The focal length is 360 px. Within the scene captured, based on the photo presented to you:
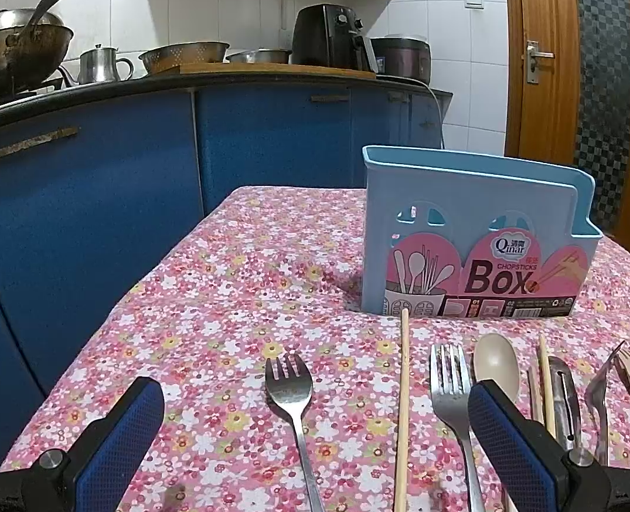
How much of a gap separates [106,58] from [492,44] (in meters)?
1.41

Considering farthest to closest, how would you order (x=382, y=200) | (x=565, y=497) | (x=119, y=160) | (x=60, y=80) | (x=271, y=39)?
(x=271, y=39)
(x=60, y=80)
(x=119, y=160)
(x=382, y=200)
(x=565, y=497)

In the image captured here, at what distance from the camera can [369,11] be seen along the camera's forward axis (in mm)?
1444

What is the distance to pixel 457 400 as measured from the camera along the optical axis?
0.558 feet

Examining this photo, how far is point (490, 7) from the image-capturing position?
3.692 ft

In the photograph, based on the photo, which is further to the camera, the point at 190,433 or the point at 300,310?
the point at 300,310

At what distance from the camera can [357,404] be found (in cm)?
17.3

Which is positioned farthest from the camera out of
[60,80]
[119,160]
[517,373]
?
[60,80]

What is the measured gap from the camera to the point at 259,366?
20.4cm

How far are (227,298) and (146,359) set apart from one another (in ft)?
0.26

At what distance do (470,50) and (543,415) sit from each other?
1.58m

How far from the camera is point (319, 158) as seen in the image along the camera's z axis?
0.84 m

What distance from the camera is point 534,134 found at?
1.19 metres

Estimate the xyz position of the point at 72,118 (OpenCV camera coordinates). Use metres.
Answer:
(-0.322, -0.188, 0.376)

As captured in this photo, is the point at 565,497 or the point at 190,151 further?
the point at 190,151

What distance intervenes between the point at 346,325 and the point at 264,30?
1330mm

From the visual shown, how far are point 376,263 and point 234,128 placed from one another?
478 millimetres

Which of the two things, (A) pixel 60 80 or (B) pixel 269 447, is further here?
(A) pixel 60 80

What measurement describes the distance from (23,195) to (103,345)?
0.997 ft

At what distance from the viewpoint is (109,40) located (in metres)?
0.75

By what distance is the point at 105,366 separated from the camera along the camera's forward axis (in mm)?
194

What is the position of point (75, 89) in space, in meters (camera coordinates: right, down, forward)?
(-0.308, -0.221, 0.355)

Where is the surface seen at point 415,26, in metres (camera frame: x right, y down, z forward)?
(0.449, -1.057, 1.360)
